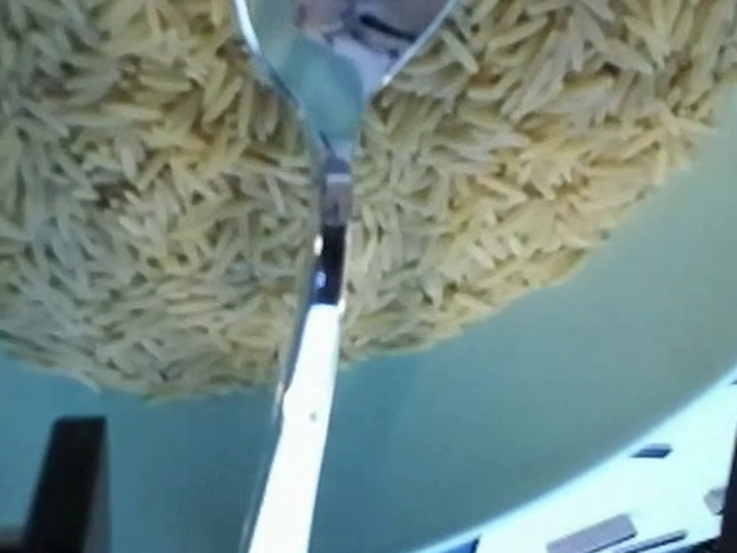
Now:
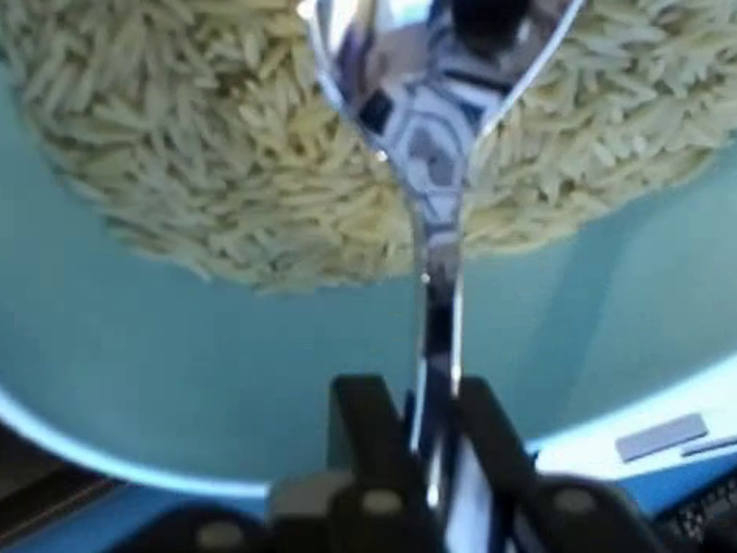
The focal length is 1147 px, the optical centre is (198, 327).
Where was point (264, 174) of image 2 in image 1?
[148, 283]
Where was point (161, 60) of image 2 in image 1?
[38, 172]
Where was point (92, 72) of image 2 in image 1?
out of view
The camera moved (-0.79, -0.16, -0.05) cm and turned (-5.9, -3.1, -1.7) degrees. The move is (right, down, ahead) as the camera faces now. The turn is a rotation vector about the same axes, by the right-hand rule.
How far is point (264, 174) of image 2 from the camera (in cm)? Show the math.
In image 1: (148, 283)
Lens distortion: small
Without the rotation = (148, 283) rotated by (5.9, 3.1, 1.7) degrees = (213, 163)
Disparity in x = 213 - 264 = -51 px
Pixels from centre = 213 - 198 = 15 px
Depth = (focal length · move right - pixels from centre · move ahead) / disparity = (1147 · (-0.79) - 15 · (-0.05)) / (-51) = (-906.13 - (-0.75)) / (-51) = -905.38 / (-51) = 17.8 cm
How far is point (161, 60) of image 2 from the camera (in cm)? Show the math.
In image 1: (38, 172)
Lens distortion: small
Without the rotation = (38, 172) rotated by (5.9, 3.1, 1.7) degrees = (105, 47)
Disparity in x = 105 - 161 = -56 px
Pixels from centre = 105 - 198 = -93 px
Depth = (focal length · move right - pixels from centre · move ahead) / disparity = (1147 · (-0.79) - (-93) · (-0.05)) / (-56) = (-906.13 - 4.65) / (-56) = -910.78 / (-56) = 16.3 cm
